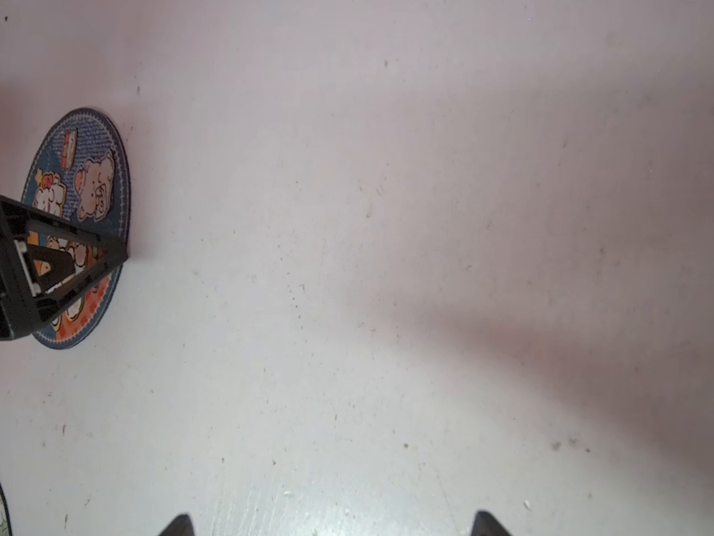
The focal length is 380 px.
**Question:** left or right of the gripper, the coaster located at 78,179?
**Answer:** Left, judging by the image.

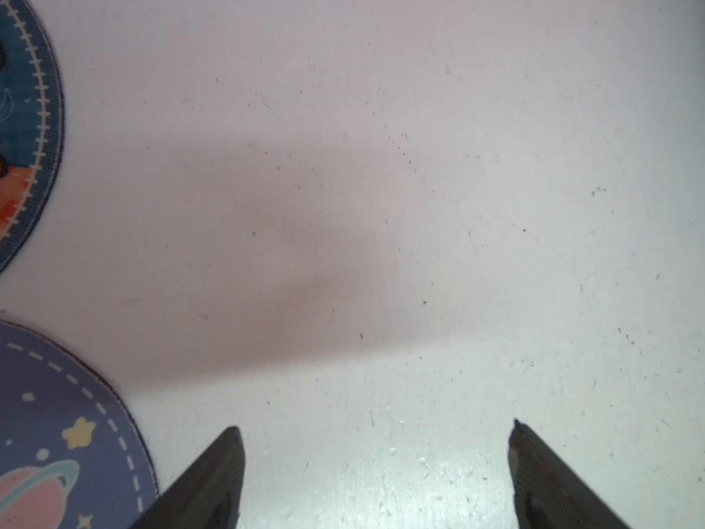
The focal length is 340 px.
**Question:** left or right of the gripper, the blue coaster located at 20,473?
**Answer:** Left, judging by the image.

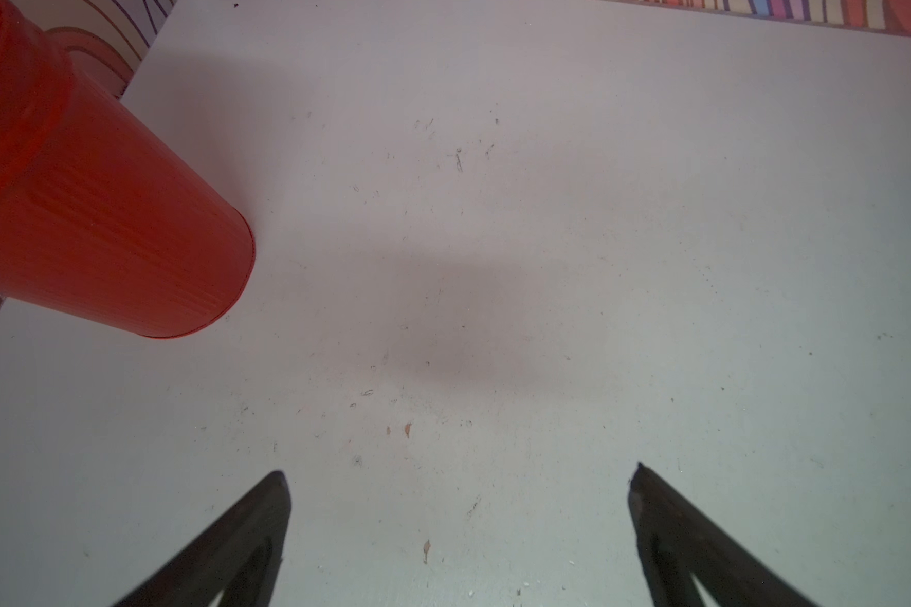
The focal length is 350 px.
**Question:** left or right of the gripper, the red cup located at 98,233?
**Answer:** Left, judging by the image.

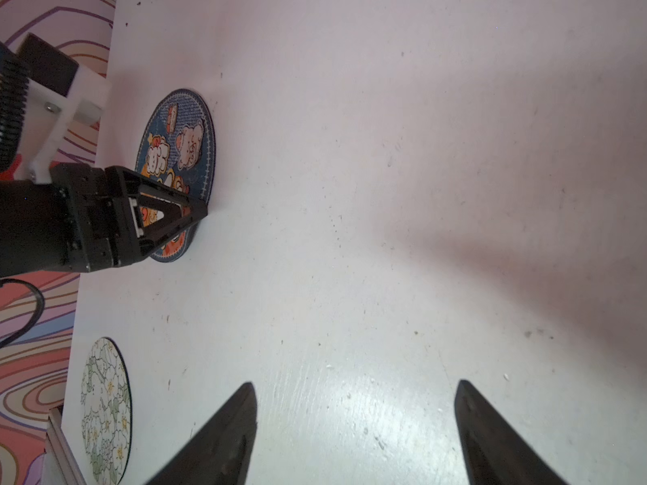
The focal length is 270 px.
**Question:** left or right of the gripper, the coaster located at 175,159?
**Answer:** Left, judging by the image.

